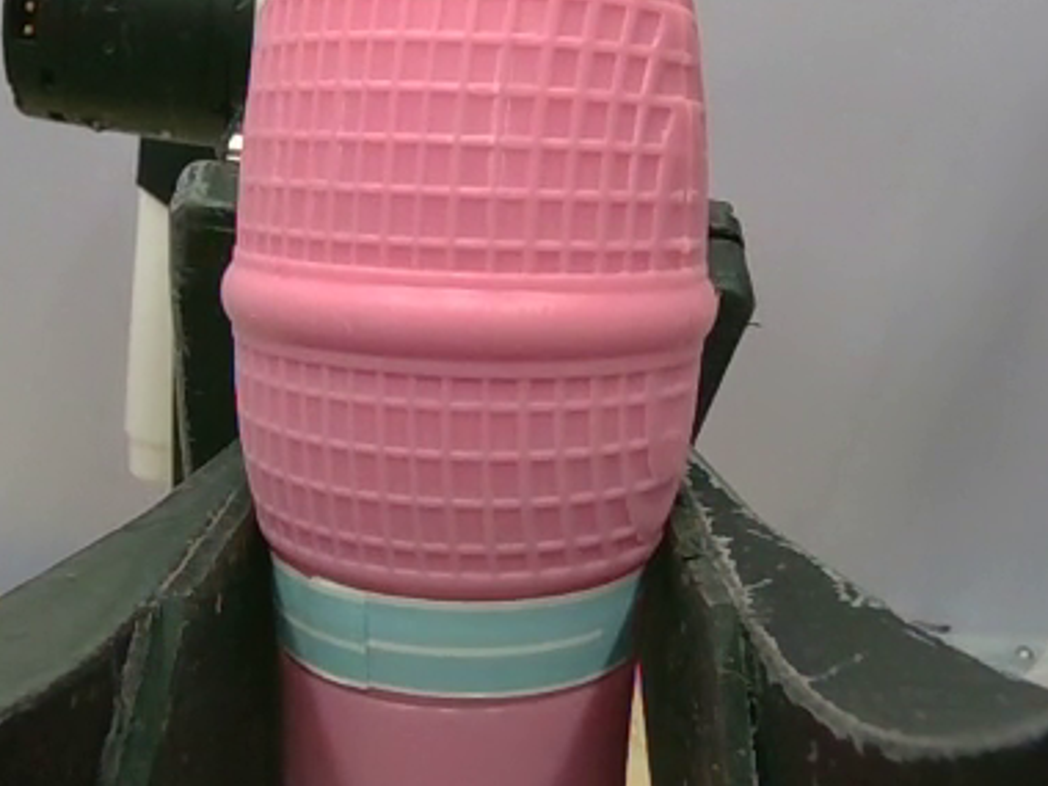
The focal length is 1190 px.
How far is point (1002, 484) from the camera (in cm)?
66.6
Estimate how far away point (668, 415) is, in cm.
10.6
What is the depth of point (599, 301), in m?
0.098
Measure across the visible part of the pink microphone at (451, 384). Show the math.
Physical size ≈ 4.1 cm
Edge pixels: (238, 384), (696, 384)
Size in pixels = 696 − 238 = 458 px
